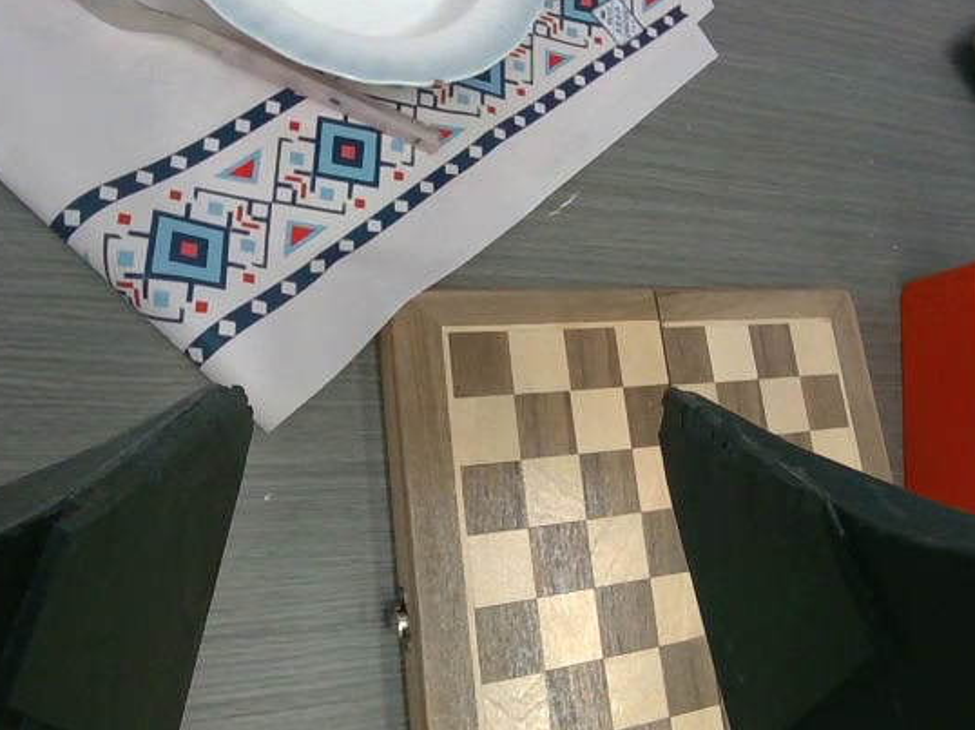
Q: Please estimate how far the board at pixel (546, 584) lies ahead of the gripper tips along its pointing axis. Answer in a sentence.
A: Along the gripper's pointing direction, the board at pixel (546, 584) lies ahead of the fingertips by 2.9 centimetres.
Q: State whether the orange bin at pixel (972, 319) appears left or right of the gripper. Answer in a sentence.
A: In the photo, the orange bin is found to the right of the gripper.
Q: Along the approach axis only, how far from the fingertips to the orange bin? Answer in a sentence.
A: Along the gripper's pointing direction, the orange bin lies ahead of the fingertips by 18.4 centimetres.
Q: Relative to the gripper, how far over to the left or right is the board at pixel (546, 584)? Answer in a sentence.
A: The lateral shift required before the jaws line up with the board at pixel (546, 584) is 3.8 centimetres right.
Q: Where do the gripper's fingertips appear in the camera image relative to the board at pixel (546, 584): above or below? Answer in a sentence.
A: The gripper's fingertips appear above the board at pixel (546, 584) in the camera image.
